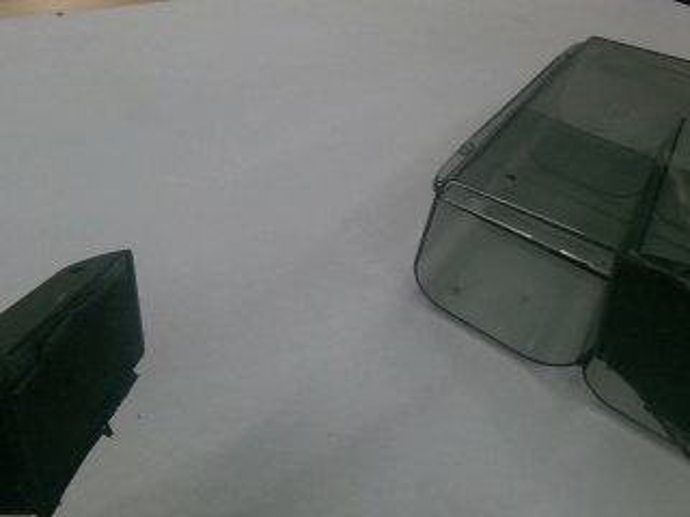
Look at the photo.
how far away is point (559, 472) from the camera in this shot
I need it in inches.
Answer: 5 in
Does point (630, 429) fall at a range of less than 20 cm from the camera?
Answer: yes
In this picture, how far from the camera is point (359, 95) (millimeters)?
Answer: 284 mm
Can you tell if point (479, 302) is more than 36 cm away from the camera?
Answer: no
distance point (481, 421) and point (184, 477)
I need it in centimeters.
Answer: 9 cm
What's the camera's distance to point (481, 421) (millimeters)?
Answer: 142 mm
